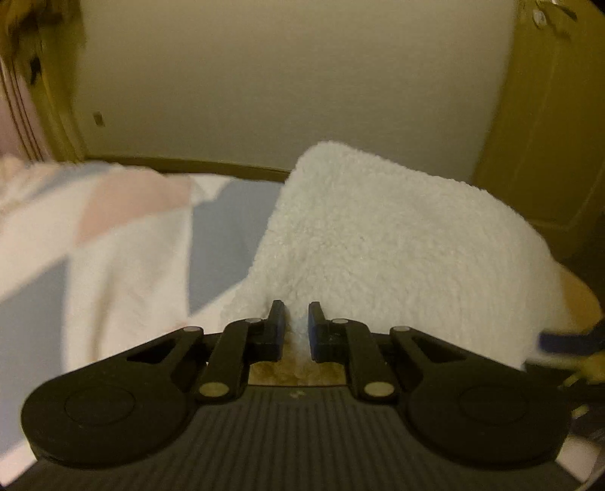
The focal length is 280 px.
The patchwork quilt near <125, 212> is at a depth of 247 mm.
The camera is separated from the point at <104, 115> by 1226 mm.
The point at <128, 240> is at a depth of 228 mm.
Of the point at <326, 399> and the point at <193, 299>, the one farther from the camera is the point at <193, 299>.
